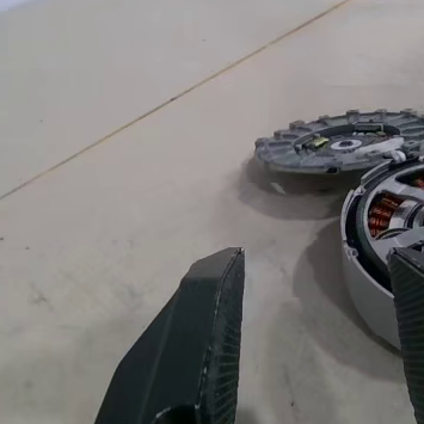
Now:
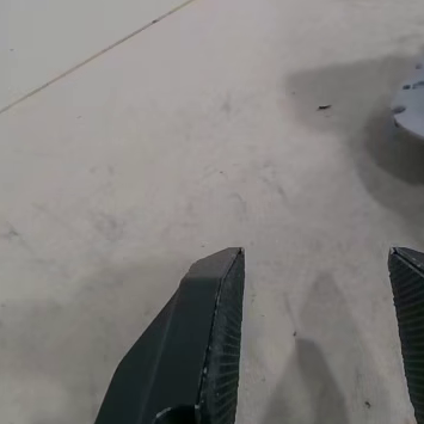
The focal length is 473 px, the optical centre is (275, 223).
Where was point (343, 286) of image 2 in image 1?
[336, 360]
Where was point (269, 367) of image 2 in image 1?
out of view
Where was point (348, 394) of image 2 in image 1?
out of view
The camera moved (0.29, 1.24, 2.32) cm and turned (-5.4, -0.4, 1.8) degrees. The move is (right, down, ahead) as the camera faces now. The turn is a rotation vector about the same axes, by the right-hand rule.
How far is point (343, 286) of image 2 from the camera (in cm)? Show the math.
Match in image 1: (336, 360)
Lens distortion: small
With the camera's turn undone = (336, 360) rotated by (5.4, 0.4, -1.8) degrees = (341, 311)
Disparity in y = 311 − 286 = 25 px
Pixels from centre = 311 − 223 = 88 px
Depth = (focal length × move down − pixels from centre × move ahead) ÷ disparity = (473 × 1.24 − 88 × 2.32) ÷ 25 = (586.52 − 204.16) ÷ 25 = 382.36 ÷ 25 = 15.3 cm
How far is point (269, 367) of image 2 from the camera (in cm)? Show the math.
Match in image 1: out of view, so can't triangulate
Estimated depth ≈ 12.9 cm
